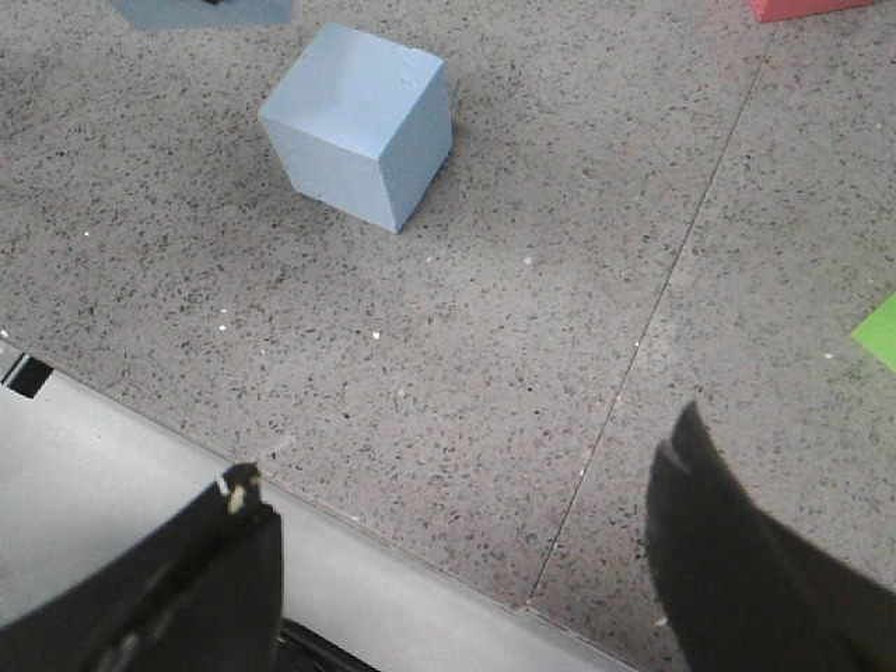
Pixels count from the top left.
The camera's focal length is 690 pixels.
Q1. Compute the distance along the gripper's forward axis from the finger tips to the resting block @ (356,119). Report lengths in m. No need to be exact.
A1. 0.21 m

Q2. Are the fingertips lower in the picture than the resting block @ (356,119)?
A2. yes

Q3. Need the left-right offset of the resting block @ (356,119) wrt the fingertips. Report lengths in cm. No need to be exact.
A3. left 4 cm

